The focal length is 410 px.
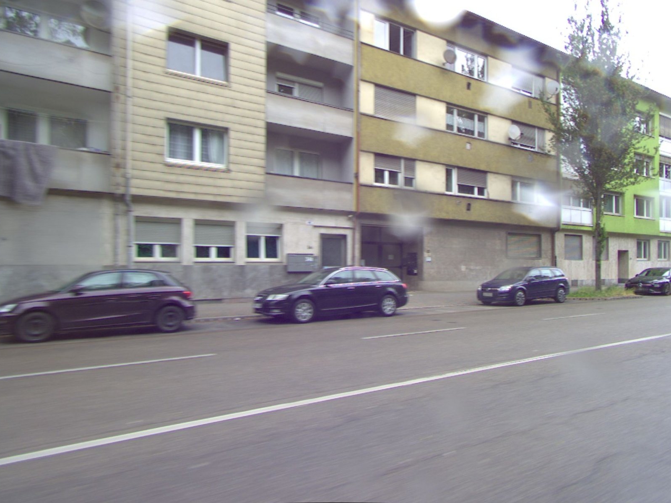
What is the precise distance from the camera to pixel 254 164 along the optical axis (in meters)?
15.0

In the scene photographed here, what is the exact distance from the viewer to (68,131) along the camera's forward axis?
13.5 m

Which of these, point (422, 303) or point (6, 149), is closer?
point (6, 149)

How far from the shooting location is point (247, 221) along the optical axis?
15389mm

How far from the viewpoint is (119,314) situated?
8.87 m

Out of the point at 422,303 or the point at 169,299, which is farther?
the point at 422,303

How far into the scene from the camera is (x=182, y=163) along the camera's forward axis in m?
13.7

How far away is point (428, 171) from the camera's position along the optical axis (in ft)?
63.5

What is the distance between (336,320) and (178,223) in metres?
7.27

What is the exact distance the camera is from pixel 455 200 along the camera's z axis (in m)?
20.1

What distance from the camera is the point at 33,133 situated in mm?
12940

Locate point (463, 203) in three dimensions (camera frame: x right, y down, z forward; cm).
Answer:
(634, -228, 2046)

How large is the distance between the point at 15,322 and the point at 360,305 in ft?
29.5

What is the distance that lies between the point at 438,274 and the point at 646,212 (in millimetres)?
20490

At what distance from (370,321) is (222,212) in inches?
301

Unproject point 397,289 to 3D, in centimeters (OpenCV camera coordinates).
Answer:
(194, 114, 1285)

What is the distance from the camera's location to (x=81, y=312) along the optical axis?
8.53 meters

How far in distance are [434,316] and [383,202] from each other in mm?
8200

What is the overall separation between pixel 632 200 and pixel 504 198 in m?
13.8

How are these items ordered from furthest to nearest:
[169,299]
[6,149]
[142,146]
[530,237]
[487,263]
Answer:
[530,237] → [487,263] → [142,146] → [6,149] → [169,299]

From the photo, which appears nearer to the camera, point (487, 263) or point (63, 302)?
point (63, 302)

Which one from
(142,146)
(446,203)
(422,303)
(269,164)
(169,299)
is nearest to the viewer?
(169,299)

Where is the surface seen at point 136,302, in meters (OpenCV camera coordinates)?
(-4.36, 1.08, 9.09)
